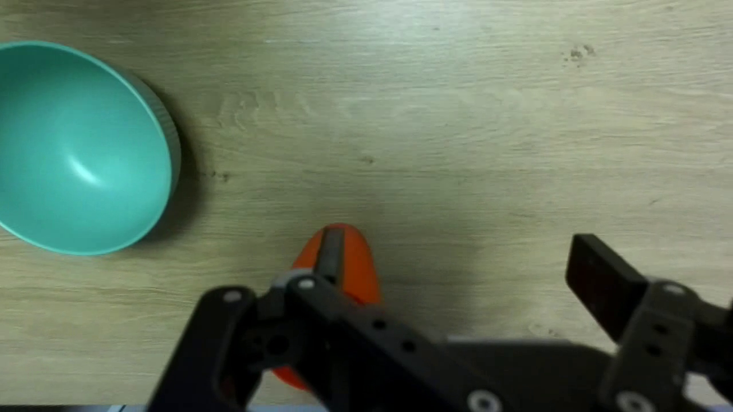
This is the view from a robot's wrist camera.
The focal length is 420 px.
the spot at (330, 255) vs the spot at (552, 143), which is further away
Use a full sentence.
Of the pair the spot at (330, 255) and the spot at (552, 143), the one farther out is the spot at (552, 143).
What distance separates the bowl at (86, 126) from the camera in centimetres? Use a full sentence.
The image puts the bowl at (86, 126) at a depth of 34.0 cm.
Estimate depth: the spot at (119, 113). Use centimetres. Tell me briefly.
The camera depth at the spot at (119, 113) is 33.6 cm.
What is the depth value of the spot at (245, 171) in centimetres? Use a full sentence.
The range from the camera to the spot at (245, 171) is 35.9 cm.
Depth reading at the spot at (434, 90) in centimetres? Answer in a sentence.
The camera's distance to the spot at (434, 90) comes out to 33.3 cm.
